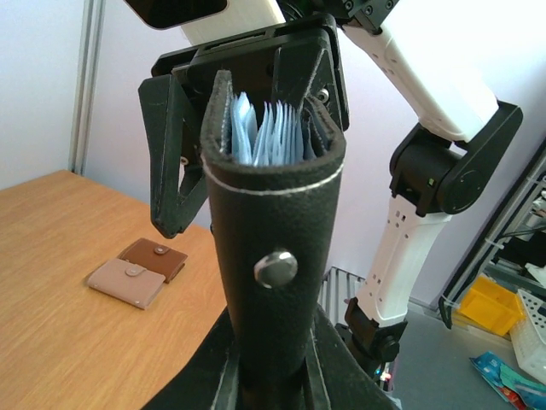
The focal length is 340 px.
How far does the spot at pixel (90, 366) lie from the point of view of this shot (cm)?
approximately 43.6 centimetres
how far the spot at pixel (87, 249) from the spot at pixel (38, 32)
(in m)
approximately 0.431 metres
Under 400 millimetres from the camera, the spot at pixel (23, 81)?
no
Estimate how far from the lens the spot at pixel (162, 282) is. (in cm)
approximately 59.6 centimetres
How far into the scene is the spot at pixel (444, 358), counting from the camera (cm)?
approximately 68.2 centimetres
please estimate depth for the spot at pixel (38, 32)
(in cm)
approximately 64.2 centimetres
